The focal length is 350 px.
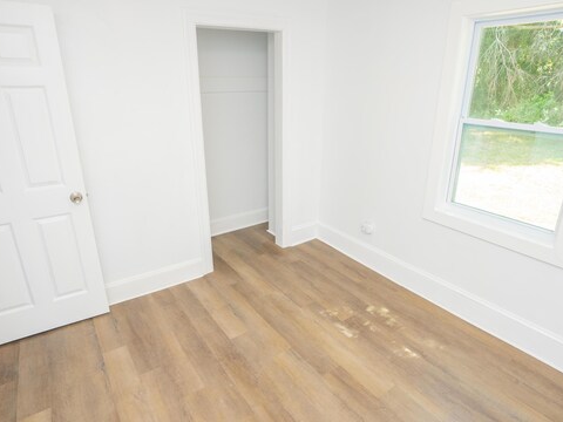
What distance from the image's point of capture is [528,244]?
86.7 inches

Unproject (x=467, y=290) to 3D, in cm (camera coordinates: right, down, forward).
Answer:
(142, 60, 264)

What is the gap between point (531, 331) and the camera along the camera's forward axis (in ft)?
7.51

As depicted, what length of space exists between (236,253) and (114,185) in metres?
1.44

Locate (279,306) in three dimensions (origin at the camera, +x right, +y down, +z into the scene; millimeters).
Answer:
(-10, 778, 2863)

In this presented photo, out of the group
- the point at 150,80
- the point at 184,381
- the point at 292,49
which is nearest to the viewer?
the point at 184,381

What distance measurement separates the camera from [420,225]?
9.45ft

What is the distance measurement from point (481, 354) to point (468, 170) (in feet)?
4.27

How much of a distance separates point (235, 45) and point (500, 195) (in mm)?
2850

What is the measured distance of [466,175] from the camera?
2.62 m

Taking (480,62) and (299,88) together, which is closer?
(480,62)

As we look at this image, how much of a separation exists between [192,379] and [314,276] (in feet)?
4.83

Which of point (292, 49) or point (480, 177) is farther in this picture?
point (292, 49)

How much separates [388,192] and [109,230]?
7.63ft

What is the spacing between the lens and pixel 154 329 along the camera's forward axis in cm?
260

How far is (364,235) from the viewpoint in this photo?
3.45m

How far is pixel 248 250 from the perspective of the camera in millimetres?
3788

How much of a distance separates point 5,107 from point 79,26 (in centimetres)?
68

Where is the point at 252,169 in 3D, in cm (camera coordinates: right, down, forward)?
(-34, -50, 422)

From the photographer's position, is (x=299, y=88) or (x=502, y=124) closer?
(x=502, y=124)

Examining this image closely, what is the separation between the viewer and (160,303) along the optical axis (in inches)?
115

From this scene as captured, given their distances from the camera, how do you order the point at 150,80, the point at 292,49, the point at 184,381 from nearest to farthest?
the point at 184,381, the point at 150,80, the point at 292,49

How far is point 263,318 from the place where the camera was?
8.93ft
